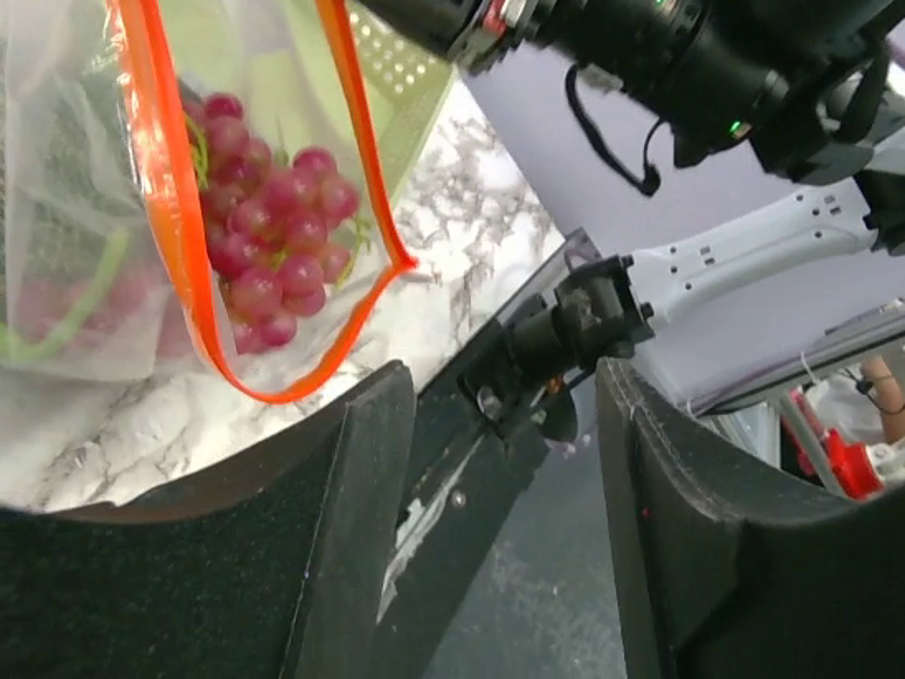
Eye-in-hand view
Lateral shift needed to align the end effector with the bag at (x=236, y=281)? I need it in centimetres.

left: 10.9

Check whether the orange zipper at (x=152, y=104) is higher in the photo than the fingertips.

yes

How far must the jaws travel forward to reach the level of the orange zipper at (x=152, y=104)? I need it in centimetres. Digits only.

6.5

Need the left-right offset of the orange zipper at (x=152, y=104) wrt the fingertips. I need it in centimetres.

left: 9.3

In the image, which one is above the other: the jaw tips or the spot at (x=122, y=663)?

the jaw tips

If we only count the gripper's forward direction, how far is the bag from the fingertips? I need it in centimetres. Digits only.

8.4

